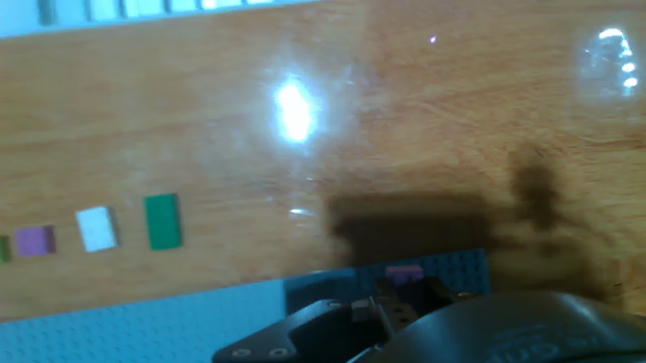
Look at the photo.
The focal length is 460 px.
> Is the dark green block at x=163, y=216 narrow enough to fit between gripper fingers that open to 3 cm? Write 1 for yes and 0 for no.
1
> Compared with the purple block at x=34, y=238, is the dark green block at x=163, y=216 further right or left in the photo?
right
